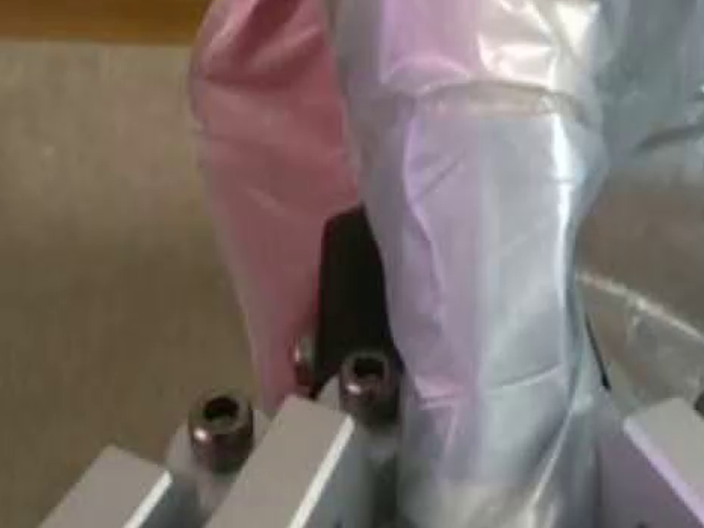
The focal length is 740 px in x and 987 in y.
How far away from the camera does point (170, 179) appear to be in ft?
1.544

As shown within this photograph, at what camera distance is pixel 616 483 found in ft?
0.304

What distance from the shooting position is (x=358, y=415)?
10.4cm

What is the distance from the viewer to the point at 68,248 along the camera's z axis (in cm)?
43.7

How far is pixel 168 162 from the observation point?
0.473 metres

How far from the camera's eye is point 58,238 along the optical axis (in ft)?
1.432

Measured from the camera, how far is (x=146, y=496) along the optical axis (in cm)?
8.5

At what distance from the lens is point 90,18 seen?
46.0 cm

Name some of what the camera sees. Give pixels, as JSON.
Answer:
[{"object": "pink-red band", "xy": [274, 118]}]
